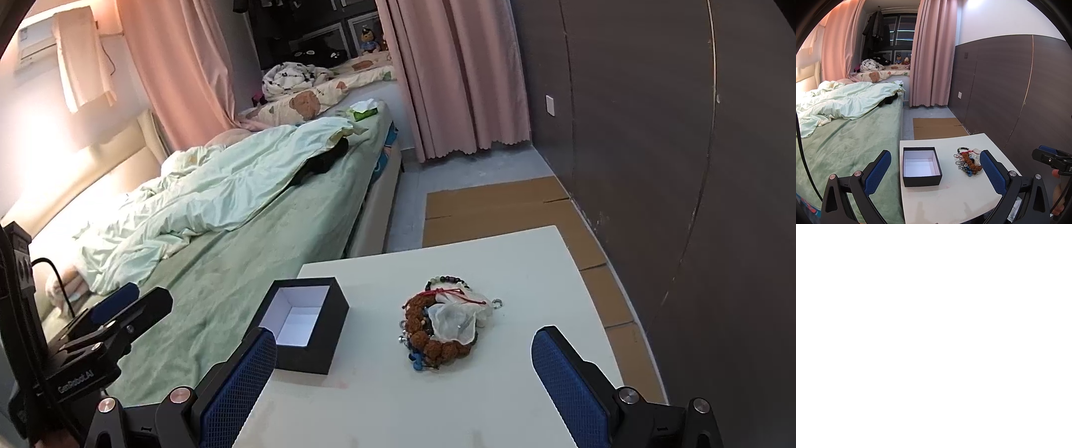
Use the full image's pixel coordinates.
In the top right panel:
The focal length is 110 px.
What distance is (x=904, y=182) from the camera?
0.246 m

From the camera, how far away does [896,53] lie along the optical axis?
215.4cm

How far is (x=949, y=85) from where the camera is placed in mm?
1803

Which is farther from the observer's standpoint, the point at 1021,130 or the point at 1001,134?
the point at 1001,134

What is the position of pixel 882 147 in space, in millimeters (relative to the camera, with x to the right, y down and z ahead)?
(-215, 113, 391)

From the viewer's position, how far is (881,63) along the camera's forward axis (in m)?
1.965

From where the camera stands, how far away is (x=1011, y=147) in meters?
0.676

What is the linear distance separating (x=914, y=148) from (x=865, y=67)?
195.9 centimetres

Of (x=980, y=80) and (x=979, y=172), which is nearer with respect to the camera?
(x=979, y=172)

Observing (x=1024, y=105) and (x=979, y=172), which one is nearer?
(x=979, y=172)

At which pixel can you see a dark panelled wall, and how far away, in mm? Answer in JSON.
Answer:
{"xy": [1011, 86], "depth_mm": 664}

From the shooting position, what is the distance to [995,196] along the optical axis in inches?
9.20

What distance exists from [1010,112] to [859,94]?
145.1 centimetres

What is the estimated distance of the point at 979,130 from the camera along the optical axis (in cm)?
113.2

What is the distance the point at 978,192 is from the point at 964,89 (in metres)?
1.359

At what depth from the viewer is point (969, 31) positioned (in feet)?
3.685

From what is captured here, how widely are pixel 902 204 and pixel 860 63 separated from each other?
9.077 feet

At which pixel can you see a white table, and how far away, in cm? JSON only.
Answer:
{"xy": [951, 194], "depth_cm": 25.5}

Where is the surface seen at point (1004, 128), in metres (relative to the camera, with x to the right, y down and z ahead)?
(0.597, 0.070, 0.769)
